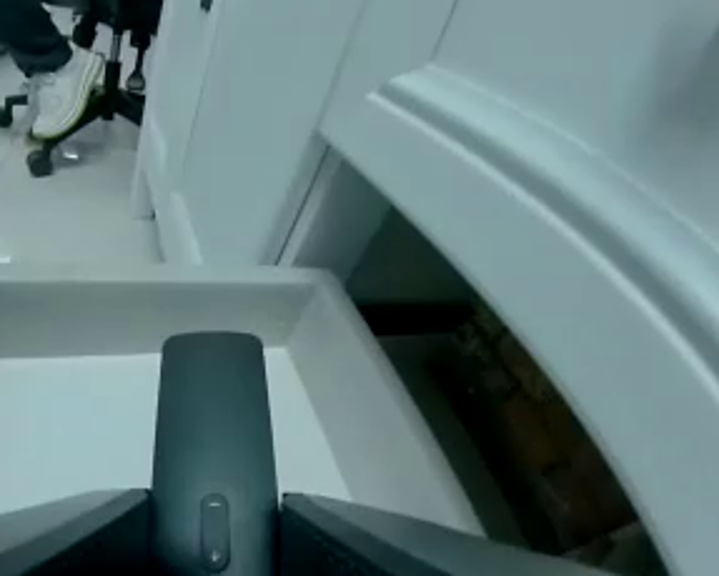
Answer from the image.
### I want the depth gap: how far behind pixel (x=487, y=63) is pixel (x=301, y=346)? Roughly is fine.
Estimated 12 centimeters.

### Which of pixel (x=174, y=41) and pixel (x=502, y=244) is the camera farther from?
My answer is pixel (x=174, y=41).

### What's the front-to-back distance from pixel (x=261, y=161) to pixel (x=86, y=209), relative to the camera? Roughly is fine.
It's 45 centimeters farther away.

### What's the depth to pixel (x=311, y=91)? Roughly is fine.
19 centimeters from the camera.

